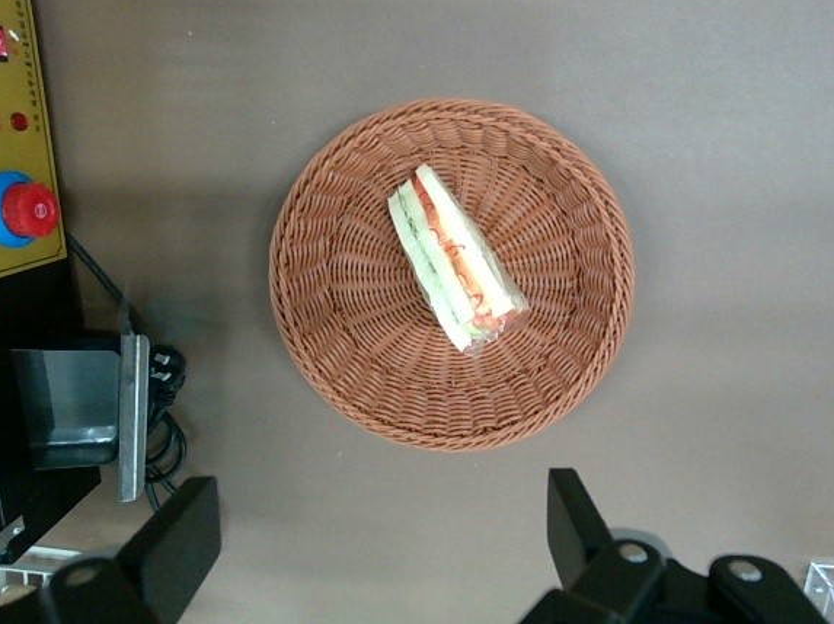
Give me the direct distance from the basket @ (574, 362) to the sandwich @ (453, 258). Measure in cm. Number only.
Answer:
15.9
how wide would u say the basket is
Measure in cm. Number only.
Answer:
29.1
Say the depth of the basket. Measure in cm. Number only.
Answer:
48.3
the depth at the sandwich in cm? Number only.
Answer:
39.6
